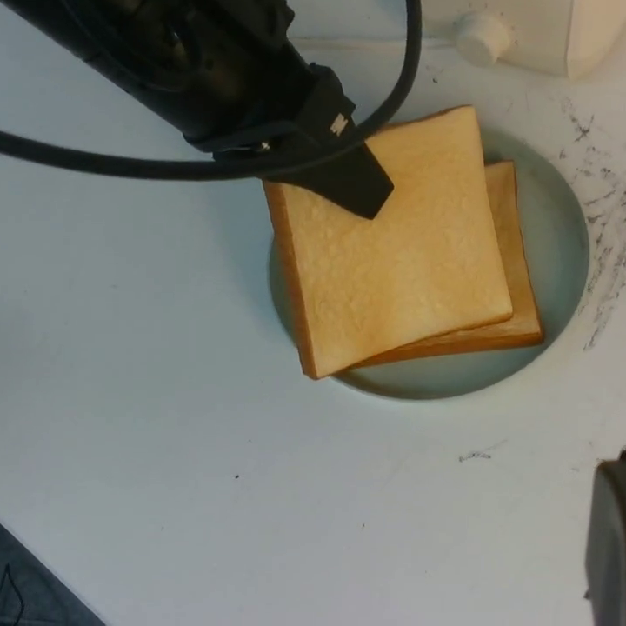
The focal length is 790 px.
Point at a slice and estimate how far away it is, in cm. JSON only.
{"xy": [394, 276], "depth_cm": 43.9}
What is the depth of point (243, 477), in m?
0.440
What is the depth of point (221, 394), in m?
0.465
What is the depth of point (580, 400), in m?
0.425
